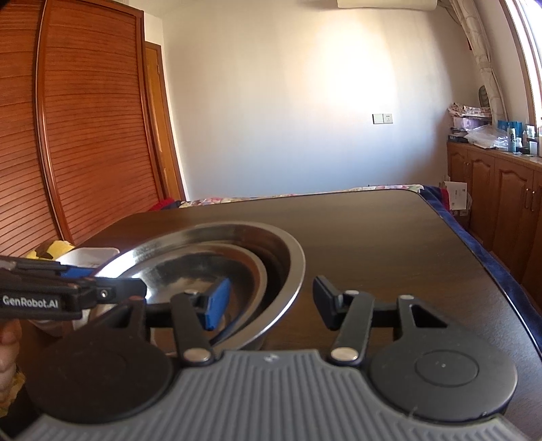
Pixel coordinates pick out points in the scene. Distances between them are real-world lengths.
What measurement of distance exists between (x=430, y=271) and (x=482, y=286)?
0.189ft

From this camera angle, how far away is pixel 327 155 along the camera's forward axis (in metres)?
2.049

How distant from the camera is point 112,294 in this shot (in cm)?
14.8

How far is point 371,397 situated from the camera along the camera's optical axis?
4.0cm

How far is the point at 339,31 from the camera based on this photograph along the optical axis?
1.617 metres

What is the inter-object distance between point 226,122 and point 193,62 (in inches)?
29.32

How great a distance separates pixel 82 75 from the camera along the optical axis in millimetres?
768

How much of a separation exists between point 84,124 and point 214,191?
1618 mm

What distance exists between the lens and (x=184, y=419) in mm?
36

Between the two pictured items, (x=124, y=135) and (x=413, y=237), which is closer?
(x=413, y=237)

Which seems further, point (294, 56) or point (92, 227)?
point (294, 56)

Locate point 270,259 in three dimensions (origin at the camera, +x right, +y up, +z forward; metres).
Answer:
(-0.002, -0.025, 0.170)

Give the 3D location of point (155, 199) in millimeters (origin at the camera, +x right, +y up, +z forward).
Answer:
(-691, 138, 1370)

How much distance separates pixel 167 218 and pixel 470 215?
1933mm

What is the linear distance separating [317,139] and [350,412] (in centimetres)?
214.8

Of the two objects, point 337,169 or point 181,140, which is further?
point 181,140

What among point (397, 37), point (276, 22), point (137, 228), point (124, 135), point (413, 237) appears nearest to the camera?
point (413, 237)

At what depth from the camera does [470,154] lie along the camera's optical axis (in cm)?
134.4

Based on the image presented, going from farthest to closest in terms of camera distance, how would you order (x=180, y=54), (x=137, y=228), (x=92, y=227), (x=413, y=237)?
1. (x=180, y=54)
2. (x=92, y=227)
3. (x=137, y=228)
4. (x=413, y=237)

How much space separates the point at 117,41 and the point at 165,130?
4.230 feet

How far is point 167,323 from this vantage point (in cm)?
8.3

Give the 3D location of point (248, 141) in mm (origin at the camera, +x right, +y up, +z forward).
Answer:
(-217, 721, 2169)

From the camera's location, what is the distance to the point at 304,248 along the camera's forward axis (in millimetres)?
291
